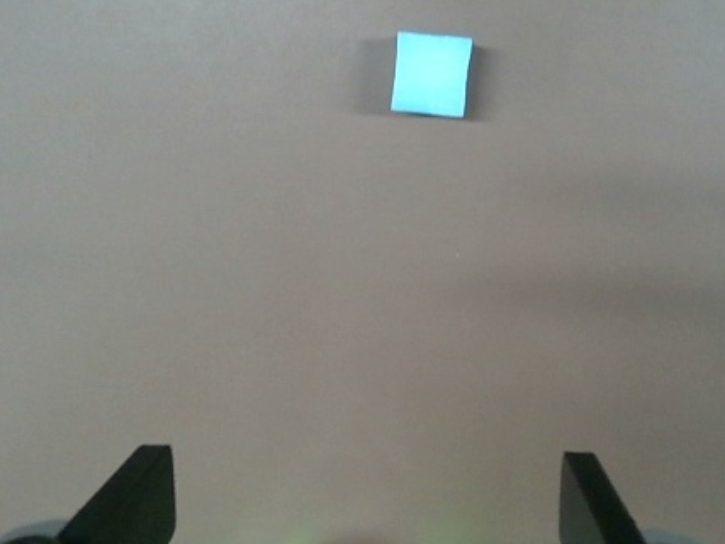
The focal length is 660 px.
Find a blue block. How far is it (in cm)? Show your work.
Position in the image: (432, 62)
Edges: (427, 114), (435, 37)
Size in pixels = sqrt((435 - 427)^2 + (114 - 37)^2) = 77 px
Physical size ≈ 6.1 cm
Depth = focal length * physical size / size in pixels = 660 * 6.1 / 77 = 52.3 cm
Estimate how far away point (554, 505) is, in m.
0.679
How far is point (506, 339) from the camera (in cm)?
63.7
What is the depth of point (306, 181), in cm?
60.8
